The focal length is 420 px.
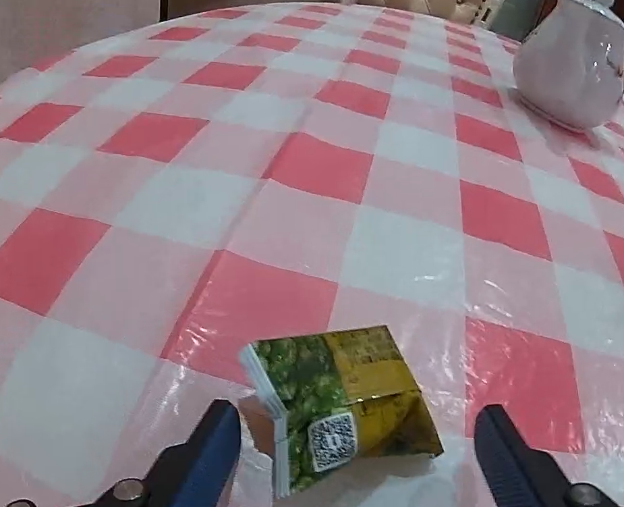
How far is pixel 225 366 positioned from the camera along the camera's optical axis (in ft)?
0.445

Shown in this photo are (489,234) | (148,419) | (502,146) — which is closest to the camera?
(148,419)

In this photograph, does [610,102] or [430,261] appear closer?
[430,261]

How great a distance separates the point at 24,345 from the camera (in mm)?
129

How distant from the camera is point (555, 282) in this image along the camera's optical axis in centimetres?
18.9

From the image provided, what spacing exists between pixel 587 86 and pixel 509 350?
319 mm

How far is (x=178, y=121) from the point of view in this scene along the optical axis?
0.833 ft

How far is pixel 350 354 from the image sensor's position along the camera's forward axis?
0.374ft

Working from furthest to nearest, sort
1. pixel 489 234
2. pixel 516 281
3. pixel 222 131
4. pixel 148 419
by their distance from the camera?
pixel 222 131 > pixel 489 234 > pixel 516 281 > pixel 148 419

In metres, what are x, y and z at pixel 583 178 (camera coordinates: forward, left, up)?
(0.289, -0.221, 0.069)

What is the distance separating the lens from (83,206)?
186 mm

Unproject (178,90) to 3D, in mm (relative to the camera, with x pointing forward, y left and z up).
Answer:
(291, 104, 126)

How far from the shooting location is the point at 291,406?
98mm

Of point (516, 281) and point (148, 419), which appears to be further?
point (516, 281)

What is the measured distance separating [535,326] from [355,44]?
38.3cm

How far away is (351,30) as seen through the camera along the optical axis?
1.585 ft

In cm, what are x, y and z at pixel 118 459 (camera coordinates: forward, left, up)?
(10.7, 6.1, -6.0)

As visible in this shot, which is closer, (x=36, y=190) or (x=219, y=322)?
(x=219, y=322)

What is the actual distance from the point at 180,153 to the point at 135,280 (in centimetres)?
9.6

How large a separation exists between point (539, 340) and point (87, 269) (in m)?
0.197

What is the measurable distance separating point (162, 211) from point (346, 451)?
0.140 m

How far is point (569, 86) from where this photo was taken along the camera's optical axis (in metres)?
0.321

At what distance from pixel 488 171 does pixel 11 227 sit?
0.287m
